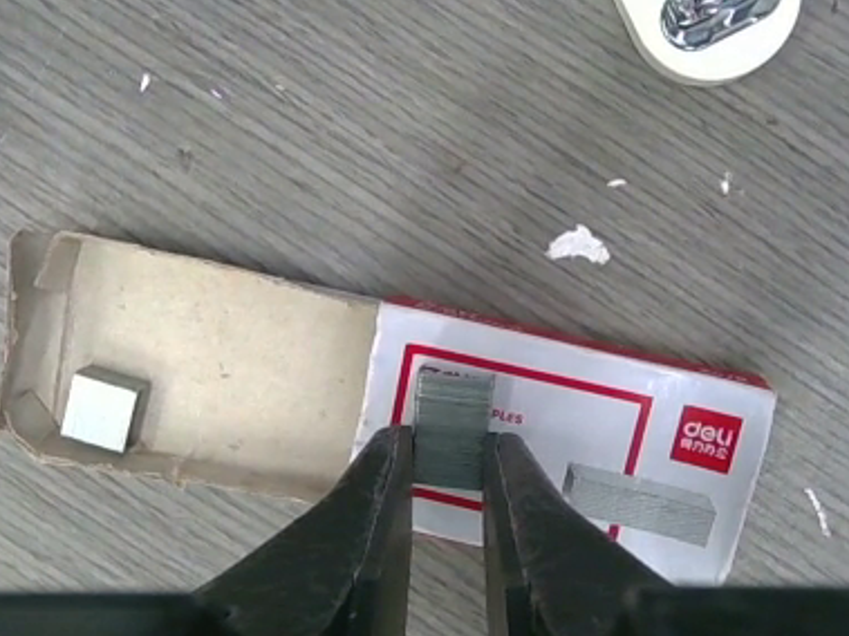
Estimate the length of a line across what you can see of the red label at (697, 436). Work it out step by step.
True size ≈ 1.0 cm
Endpoints: (677, 430), (735, 447)
Size in pixels = √((735 − 677)² + (447 − 430)²) = 60 px
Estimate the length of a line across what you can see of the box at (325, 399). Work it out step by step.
True size ≈ 13.9 cm
Endpoints: (7, 336), (754, 485)
Size in pixels = √((754 − 7)² + (485 − 336)²) = 762 px
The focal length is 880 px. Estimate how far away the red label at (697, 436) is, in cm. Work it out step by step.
Distance = focal length × true size / size in pixels = 880 × 1.0 / 60 = 14.7 cm
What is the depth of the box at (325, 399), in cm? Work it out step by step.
Distance = focal length × true size / size in pixels = 880 × 13.9 / 762 = 16.1 cm
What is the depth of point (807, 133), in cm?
15.0
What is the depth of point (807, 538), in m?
0.160
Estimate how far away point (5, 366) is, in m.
0.165
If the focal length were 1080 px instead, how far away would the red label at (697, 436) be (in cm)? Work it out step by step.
Distance = focal length × true size / size in pixels = 1080 × 1.0 / 60 = 18.0 cm
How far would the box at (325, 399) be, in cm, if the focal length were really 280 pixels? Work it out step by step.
Distance = focal length × true size / size in pixels = 280 × 13.9 / 762 = 5.1 cm
